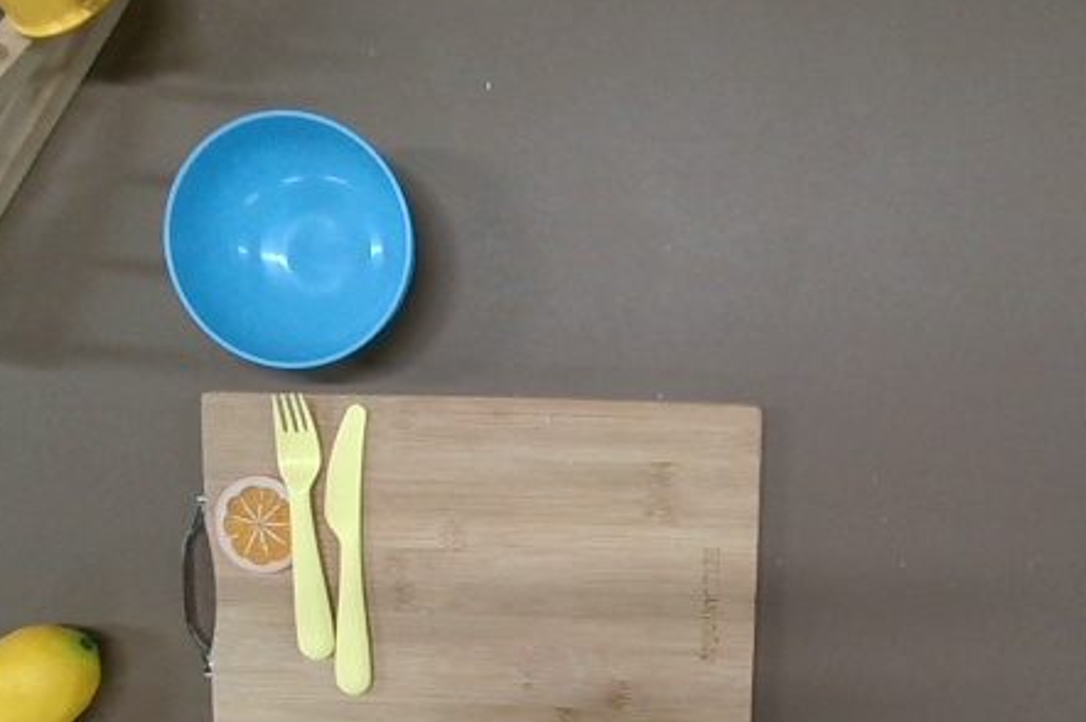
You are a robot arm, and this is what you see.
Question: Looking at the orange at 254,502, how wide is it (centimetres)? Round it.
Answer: 4 centimetres.

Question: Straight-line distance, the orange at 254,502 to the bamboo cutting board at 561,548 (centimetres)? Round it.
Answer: 18 centimetres.

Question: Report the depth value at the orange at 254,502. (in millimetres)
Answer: 551 millimetres.

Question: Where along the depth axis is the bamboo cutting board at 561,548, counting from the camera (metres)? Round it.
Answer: 0.55 metres.

